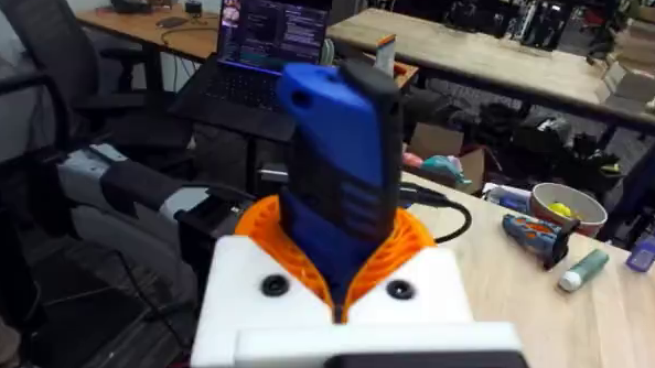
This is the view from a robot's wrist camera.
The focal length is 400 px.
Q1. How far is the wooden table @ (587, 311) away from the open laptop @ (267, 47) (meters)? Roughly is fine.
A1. 0.9 metres

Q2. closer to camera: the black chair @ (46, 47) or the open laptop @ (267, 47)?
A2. the open laptop

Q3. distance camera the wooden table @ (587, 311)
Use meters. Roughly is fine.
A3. 0.6 metres

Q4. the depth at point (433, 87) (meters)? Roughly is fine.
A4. 3.6 metres

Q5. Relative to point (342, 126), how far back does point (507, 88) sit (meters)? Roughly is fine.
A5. 1.7 metres

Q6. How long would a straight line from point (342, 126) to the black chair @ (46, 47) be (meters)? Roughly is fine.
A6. 1.6 metres

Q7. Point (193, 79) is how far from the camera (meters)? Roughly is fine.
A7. 1.1 metres

